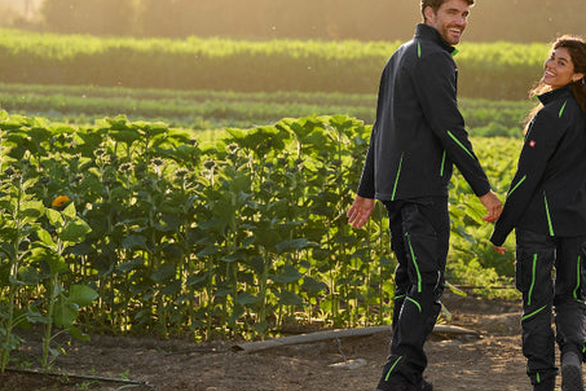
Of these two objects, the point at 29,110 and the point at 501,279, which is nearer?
the point at 501,279

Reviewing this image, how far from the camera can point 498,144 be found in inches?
1355

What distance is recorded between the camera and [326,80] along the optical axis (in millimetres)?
75201

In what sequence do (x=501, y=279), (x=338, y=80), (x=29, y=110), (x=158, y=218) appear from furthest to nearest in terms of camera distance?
1. (x=338, y=80)
2. (x=29, y=110)
3. (x=501, y=279)
4. (x=158, y=218)

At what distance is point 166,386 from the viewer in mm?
10201

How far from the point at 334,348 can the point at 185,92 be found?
5708 cm

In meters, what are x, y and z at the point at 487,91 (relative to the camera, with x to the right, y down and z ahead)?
(6.58, -3.53, 71.26)

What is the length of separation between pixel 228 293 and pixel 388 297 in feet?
5.07

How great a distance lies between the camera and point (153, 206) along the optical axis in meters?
11.9

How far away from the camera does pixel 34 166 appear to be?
1285 cm

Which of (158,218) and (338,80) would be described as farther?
(338,80)

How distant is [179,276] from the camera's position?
12.3 meters

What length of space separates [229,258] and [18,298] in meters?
1.63

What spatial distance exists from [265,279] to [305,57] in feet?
211

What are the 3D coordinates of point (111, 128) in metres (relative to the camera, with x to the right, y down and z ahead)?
(-1.07, -0.40, 12.48)

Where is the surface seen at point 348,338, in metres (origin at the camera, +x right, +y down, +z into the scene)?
(0.33, 0.85, 12.47)

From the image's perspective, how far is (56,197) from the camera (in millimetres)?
11736

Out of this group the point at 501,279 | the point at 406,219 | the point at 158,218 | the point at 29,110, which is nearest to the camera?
the point at 406,219

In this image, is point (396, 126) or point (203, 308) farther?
point (203, 308)

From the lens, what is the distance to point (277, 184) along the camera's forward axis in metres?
12.3

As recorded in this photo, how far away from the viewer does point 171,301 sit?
12374mm

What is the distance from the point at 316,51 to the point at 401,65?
69.0 meters

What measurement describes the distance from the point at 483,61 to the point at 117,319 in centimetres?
5896
